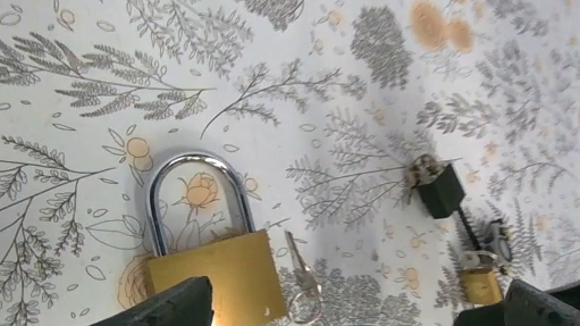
How far off is the lock at (236, 264) from the hand's fingertips?
(A) 0.5 inches (B) 2.3 inches (C) 4.9 inches (D) 1.1 inches
Answer:
C
Side offset from my fingertips to the small square brass-coloured padlock at (480, 284)?
(A) left by 3.7 inches (B) right by 3.7 inches
Answer:
B
